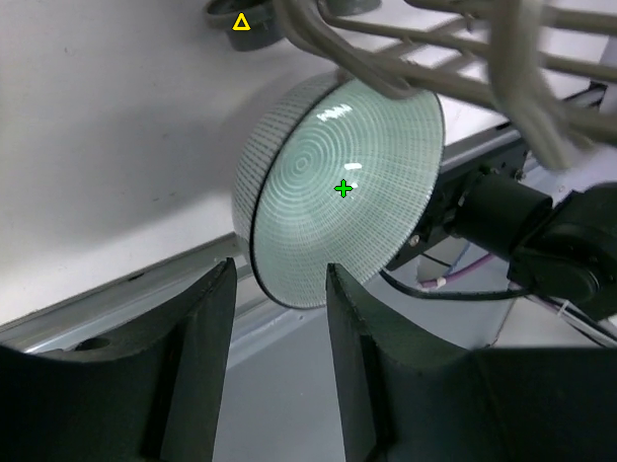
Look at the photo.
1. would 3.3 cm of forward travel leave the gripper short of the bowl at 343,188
Yes
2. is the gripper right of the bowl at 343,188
No
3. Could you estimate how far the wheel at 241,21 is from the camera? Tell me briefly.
Depth: 13.5 cm.
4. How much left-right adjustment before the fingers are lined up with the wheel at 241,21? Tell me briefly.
It comes to 1.3 cm left.
